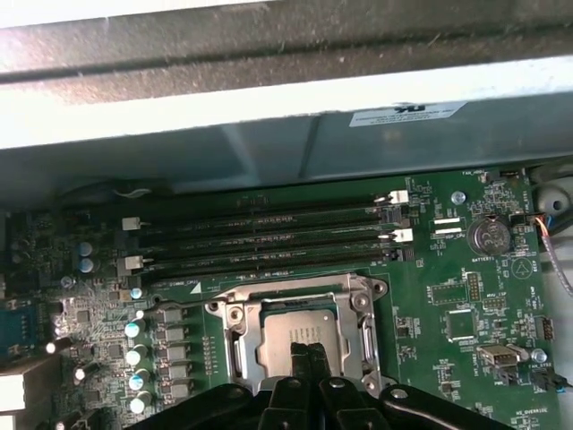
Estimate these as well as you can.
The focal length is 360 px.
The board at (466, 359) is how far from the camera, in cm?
It's 20.0 cm away.
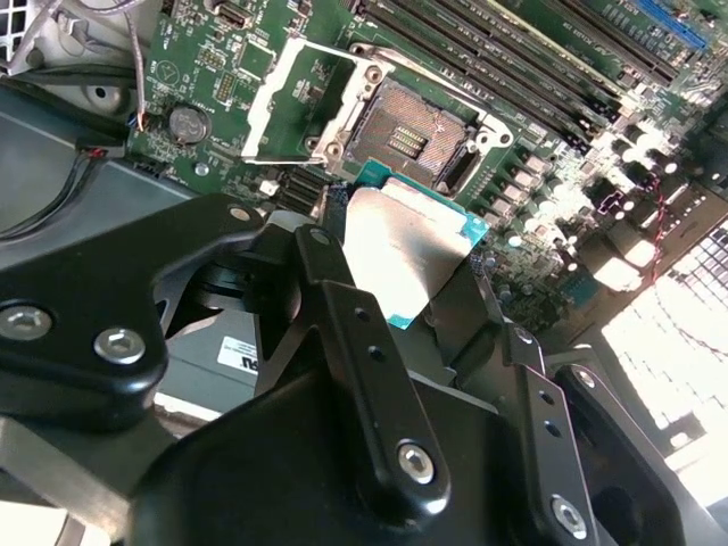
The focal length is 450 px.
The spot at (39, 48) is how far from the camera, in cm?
It's 24.9 cm away.
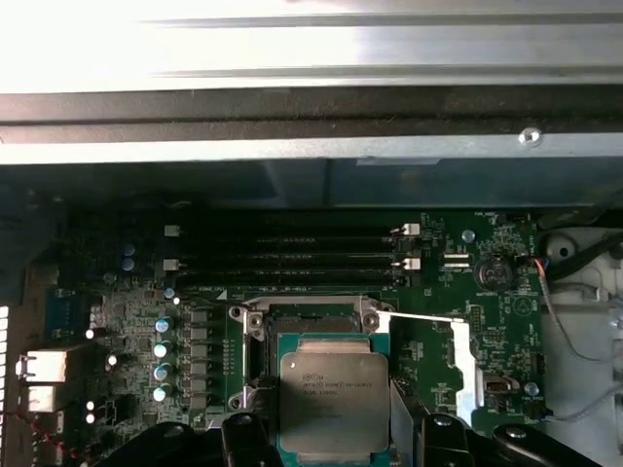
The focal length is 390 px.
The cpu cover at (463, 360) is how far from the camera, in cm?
It's 18.6 cm away.
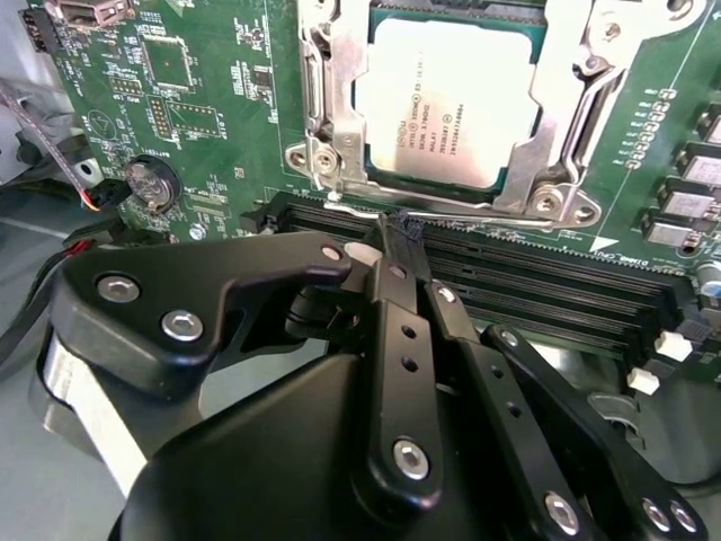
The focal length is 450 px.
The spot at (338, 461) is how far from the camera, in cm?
It's 6.7 cm away.
